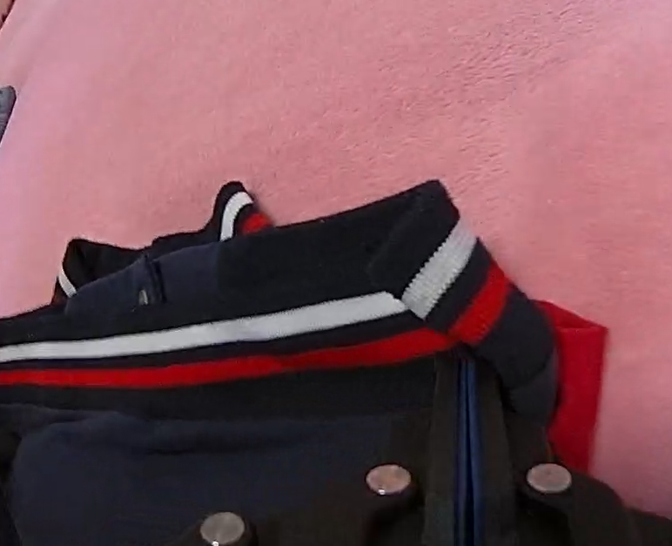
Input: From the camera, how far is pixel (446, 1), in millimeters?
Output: The camera is 187 mm from pixel (446, 1).
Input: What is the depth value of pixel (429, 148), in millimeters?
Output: Pixel (429, 148) sits about 168 mm away.
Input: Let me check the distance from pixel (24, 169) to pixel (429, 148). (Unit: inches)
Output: Roughly 15.1 in.
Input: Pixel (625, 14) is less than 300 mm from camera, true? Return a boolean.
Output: true
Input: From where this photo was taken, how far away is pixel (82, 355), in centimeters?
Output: About 20.9 cm.
